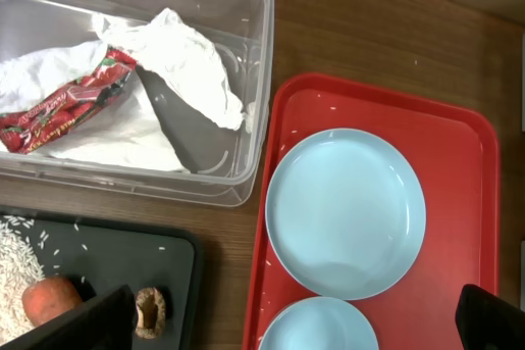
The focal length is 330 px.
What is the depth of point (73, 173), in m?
0.305
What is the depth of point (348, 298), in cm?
34.3
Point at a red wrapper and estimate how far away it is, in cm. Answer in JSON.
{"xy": [30, 128], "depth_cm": 27.8}
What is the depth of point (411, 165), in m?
0.406
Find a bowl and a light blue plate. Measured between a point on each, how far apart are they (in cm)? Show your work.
Bowl: at (320, 335), depth ≈ 34.3 cm
Light blue plate: at (345, 208), depth ≈ 37.4 cm
Difference across the image ≈ 13.3 cm
Depth difference = 37.4 − 34.3 = 3.1 cm
Straight-line distance = √(difference across the image² + depth difference²) = √(13.3² + 3.1²) = 13.7 cm
